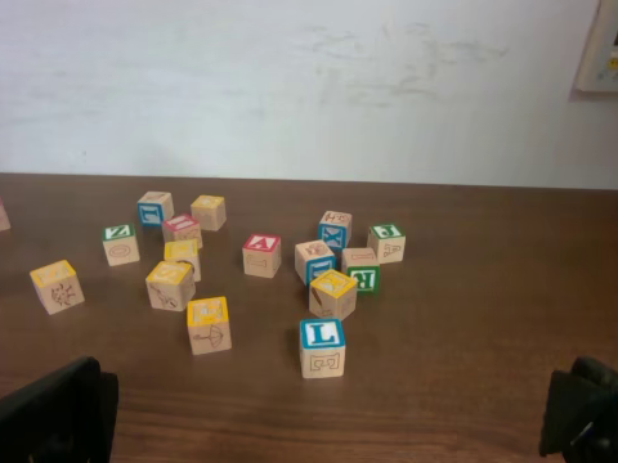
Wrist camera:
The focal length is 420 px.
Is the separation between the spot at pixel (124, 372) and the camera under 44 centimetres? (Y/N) Y
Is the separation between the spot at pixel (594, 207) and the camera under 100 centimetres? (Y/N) Y
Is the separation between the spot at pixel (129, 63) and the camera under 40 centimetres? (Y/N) N
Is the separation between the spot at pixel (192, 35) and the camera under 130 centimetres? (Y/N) Y
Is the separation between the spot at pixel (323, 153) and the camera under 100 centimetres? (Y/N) Y
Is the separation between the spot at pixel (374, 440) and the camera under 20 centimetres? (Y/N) N
